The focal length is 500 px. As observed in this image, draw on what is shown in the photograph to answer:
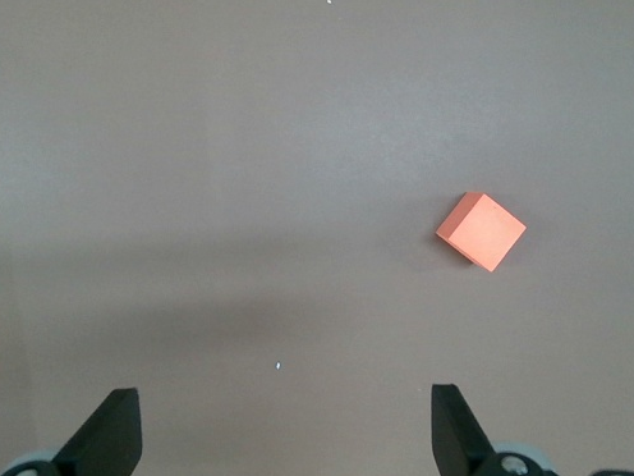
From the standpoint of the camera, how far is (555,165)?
1.869ft

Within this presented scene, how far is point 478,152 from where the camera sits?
0.569 m

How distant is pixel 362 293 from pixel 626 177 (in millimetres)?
338

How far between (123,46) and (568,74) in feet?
1.684

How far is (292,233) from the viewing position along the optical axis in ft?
1.906

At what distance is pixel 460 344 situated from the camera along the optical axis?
0.595m

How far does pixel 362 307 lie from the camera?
59.1 cm

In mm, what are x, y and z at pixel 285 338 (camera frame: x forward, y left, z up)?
(595, 37, -119)

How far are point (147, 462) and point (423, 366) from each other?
356mm

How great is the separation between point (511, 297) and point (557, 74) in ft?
0.866

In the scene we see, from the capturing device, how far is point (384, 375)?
600 millimetres

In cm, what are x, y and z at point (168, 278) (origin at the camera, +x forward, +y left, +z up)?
(58.8, 17.6, -4.7)

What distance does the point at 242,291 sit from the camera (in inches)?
23.19

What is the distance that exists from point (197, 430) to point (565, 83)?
0.598m

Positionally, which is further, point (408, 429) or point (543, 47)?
point (408, 429)

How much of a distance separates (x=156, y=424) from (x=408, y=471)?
1.022 feet

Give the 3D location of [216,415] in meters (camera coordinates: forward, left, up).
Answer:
(0.607, 0.121, -0.214)

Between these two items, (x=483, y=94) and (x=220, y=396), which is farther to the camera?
(x=220, y=396)

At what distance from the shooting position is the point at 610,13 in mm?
548

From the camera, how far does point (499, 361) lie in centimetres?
59.7
